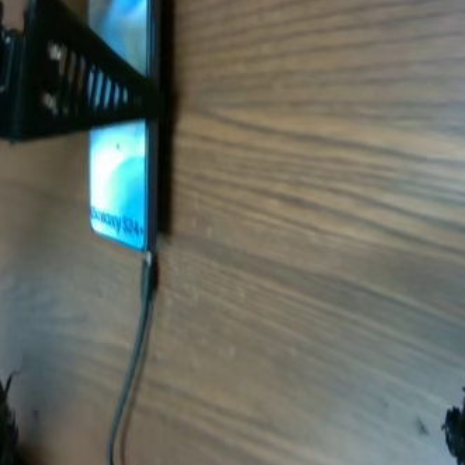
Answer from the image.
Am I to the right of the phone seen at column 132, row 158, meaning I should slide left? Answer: yep
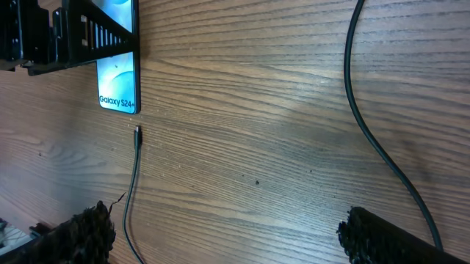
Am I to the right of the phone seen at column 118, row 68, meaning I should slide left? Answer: yep
